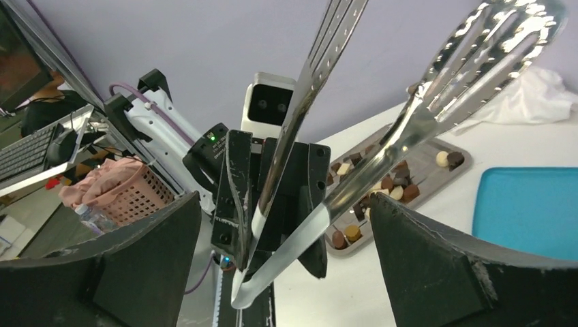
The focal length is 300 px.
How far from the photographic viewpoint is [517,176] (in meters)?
0.511

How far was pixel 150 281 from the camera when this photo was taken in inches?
3.68

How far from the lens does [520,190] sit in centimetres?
49.0

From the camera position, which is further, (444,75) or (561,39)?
(561,39)

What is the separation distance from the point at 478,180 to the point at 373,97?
41.1cm

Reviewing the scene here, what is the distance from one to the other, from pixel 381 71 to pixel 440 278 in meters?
0.832

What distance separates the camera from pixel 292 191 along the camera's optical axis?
0.265 metres

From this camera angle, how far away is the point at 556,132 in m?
0.545

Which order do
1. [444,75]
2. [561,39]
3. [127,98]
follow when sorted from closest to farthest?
[444,75] → [127,98] → [561,39]

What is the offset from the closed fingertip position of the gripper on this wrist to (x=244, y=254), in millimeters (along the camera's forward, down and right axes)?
(31, 38, -25)

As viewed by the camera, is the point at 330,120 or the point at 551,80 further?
the point at 330,120

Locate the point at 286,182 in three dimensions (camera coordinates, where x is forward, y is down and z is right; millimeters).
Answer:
(267, 17, -1)

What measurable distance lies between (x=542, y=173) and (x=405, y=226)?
553 mm

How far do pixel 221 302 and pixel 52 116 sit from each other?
1.349 meters

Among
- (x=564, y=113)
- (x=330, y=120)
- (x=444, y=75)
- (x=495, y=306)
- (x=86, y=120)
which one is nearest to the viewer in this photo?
(x=495, y=306)

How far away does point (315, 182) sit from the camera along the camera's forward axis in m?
0.250

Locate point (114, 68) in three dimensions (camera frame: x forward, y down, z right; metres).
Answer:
(0.757, -0.249, -0.449)

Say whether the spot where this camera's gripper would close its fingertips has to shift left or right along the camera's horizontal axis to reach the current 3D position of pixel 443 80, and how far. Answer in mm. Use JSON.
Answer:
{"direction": "right", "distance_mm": 53}

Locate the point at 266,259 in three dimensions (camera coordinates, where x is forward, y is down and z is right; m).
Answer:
(0.254, 0.082, -0.018)

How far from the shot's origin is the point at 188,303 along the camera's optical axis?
63.9 centimetres

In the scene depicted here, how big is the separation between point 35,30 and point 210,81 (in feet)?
1.306

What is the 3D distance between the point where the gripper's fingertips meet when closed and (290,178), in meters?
0.118

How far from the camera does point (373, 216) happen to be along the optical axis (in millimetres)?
141

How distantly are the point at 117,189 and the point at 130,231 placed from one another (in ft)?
3.077

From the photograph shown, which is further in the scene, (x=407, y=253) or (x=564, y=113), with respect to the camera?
(x=564, y=113)

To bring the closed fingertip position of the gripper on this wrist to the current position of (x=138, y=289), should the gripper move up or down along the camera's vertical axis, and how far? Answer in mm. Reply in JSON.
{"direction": "down", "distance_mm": 20}

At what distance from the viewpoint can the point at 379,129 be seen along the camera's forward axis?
2.575 feet
